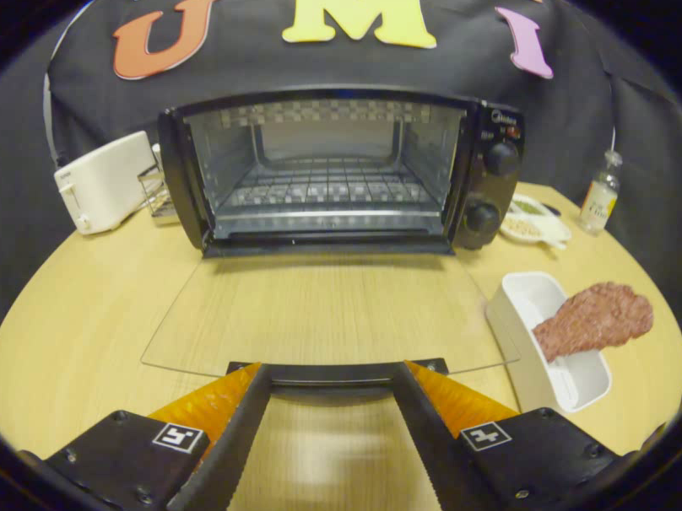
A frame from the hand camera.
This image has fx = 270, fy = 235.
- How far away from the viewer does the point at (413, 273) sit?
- 28.5 cm.
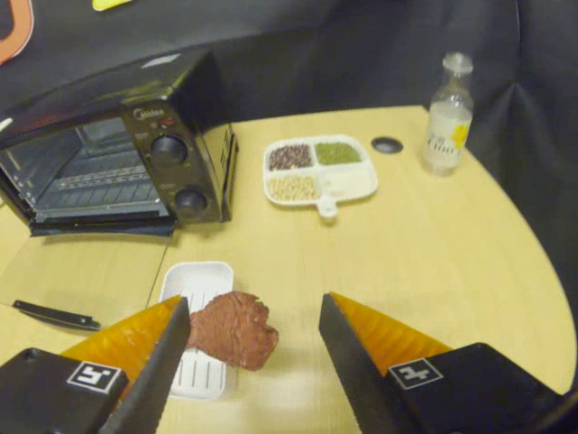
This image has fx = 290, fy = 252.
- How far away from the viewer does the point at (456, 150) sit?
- 35.5 cm.
